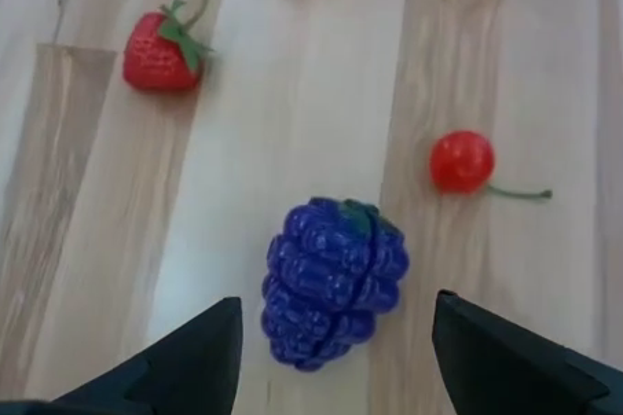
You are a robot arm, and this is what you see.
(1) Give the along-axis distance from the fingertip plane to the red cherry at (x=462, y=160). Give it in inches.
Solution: Approx. 3.0 inches
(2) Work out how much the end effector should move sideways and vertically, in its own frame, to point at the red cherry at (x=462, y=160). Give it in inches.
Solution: Right by 2.2 inches / up by 1.0 inches
